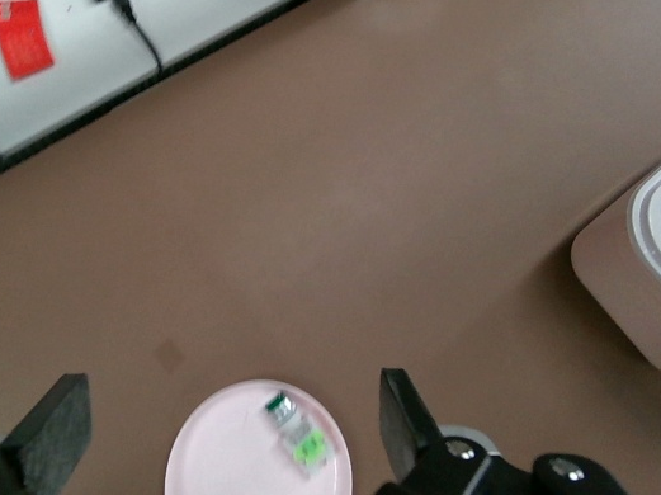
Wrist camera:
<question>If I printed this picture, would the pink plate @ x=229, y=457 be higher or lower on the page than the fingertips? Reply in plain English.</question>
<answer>In the picture, the pink plate @ x=229, y=457 appears lower than the fingertips.</answer>
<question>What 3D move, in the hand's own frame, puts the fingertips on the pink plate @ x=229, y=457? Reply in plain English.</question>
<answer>About 31 mm to the left, 233 mm down and 315 mm forward.</answer>
